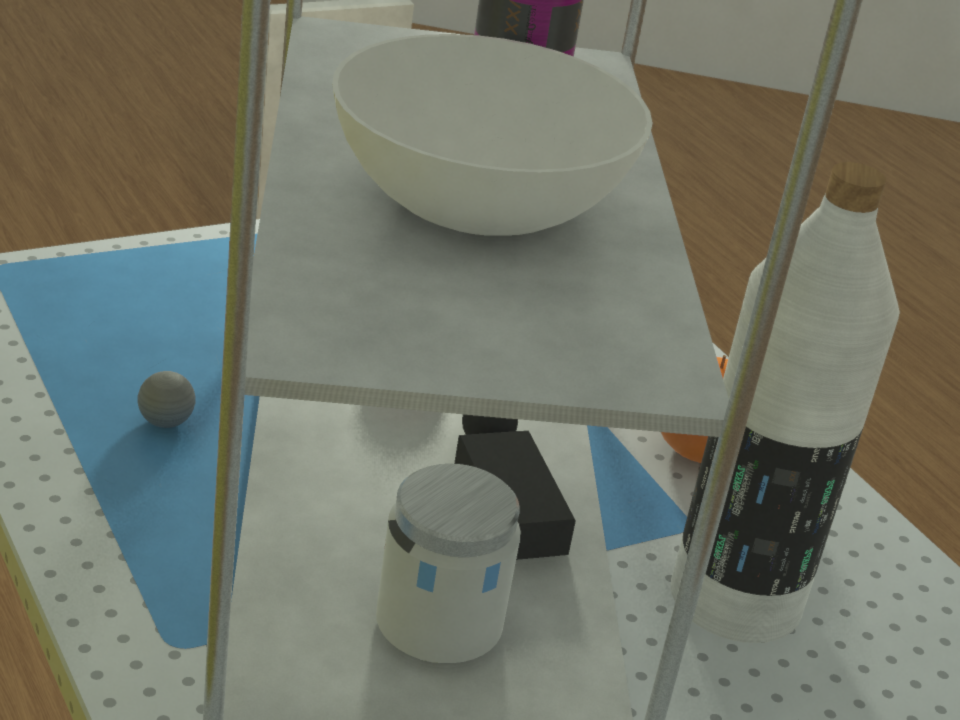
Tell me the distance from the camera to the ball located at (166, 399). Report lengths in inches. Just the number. 43.4
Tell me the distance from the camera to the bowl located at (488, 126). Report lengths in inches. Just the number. 38.2
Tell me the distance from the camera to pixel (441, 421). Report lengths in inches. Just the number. 45.7
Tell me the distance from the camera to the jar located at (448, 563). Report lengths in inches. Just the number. 35.7
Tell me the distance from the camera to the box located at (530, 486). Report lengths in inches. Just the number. 41.8
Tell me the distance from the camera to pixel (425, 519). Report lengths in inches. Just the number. 35.8
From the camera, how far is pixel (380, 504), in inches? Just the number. 42.2
